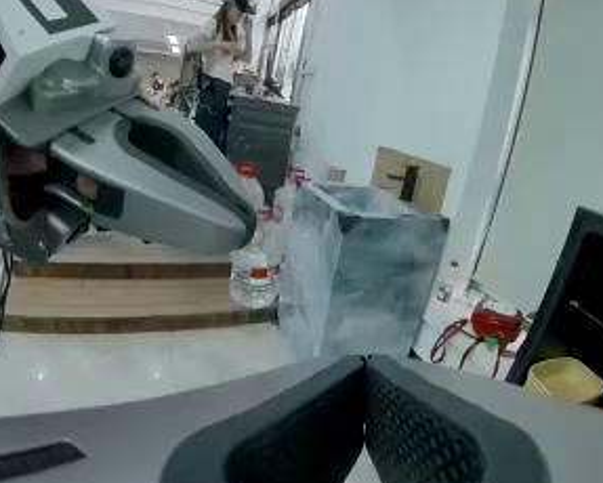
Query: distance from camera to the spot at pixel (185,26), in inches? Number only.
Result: 221
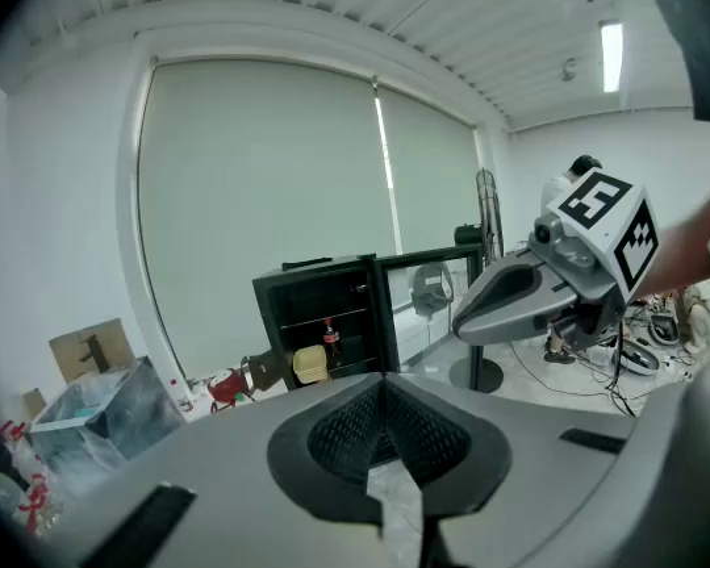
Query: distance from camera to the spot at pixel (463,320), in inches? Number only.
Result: 7
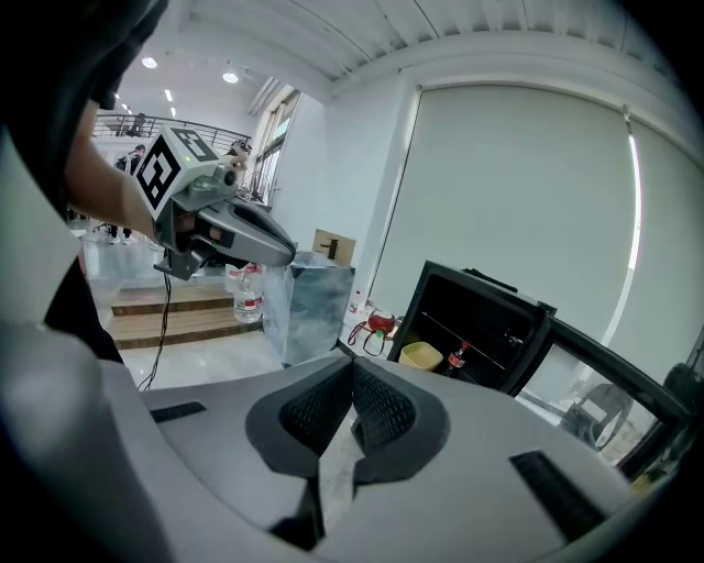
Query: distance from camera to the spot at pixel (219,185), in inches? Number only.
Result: 6
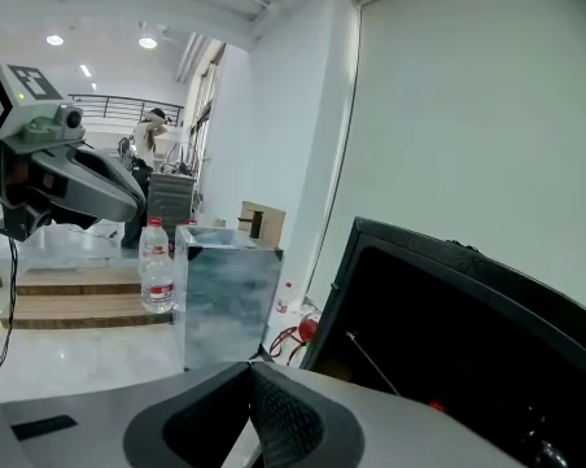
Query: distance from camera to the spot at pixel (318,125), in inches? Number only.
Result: 40
